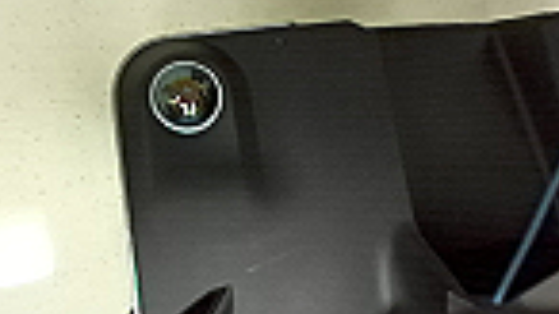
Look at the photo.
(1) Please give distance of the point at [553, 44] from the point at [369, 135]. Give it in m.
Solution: About 0.237 metres.
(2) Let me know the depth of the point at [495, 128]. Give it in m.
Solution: About 0.365 metres.
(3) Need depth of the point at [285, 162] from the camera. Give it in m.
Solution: About 0.274 metres.
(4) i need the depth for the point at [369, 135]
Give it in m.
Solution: About 0.291 metres.
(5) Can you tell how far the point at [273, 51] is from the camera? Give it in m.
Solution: About 0.282 metres.
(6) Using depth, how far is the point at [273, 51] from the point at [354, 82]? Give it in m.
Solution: About 0.072 metres.
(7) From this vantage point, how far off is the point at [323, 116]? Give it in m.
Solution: About 0.285 metres.
